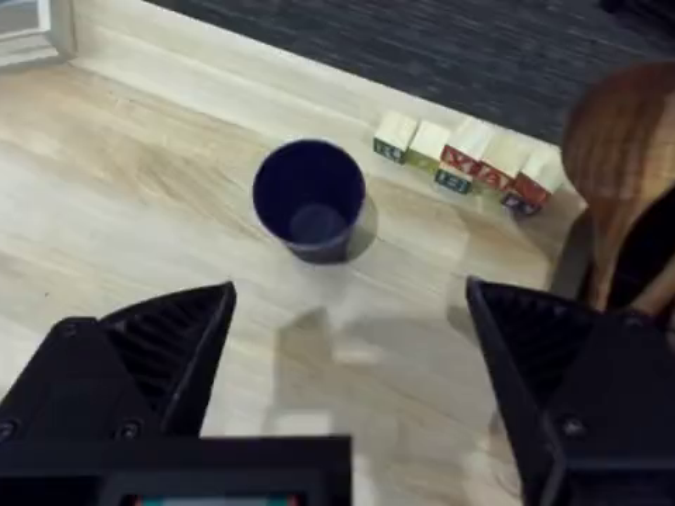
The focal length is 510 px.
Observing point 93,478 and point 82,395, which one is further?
point 82,395

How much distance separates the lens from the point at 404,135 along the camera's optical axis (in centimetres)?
43.3

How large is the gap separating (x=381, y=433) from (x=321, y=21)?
1363 mm

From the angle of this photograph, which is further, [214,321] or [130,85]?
[130,85]

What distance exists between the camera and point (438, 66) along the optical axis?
1454mm

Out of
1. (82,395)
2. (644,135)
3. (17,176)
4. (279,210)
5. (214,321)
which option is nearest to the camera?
(82,395)

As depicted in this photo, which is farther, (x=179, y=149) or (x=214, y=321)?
(x=179, y=149)

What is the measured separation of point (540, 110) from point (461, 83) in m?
0.23

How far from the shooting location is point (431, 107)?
18.53 inches

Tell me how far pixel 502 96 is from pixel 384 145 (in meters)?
1.13

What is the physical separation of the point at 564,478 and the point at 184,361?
0.370 ft

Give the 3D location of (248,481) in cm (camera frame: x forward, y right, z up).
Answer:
(11.0, -1.9, -4.9)

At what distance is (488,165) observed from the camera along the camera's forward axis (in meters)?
0.39

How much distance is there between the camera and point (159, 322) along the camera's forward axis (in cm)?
17.6

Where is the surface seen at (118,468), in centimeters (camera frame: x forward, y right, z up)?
(11.3, -4.8, -4.7)

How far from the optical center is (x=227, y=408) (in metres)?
0.41

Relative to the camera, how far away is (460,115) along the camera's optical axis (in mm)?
468

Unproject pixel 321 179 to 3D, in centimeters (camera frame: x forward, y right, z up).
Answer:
(40.2, -1.3, 5.8)

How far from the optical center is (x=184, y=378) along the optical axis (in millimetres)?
161

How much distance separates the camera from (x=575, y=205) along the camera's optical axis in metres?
0.45

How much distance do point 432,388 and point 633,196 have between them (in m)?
0.21

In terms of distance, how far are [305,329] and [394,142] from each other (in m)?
0.17

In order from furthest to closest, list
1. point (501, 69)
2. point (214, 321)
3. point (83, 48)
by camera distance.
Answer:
point (501, 69), point (83, 48), point (214, 321)
